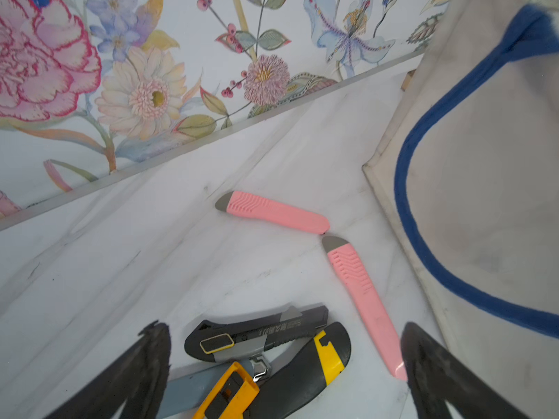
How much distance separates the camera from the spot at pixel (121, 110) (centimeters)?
33.9cm.
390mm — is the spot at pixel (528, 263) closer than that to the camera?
Yes.
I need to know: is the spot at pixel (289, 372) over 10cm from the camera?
Yes.
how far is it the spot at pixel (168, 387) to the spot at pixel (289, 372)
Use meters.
0.123m.
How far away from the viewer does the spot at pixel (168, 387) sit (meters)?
0.244m.
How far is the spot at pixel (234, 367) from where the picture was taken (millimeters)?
238mm.
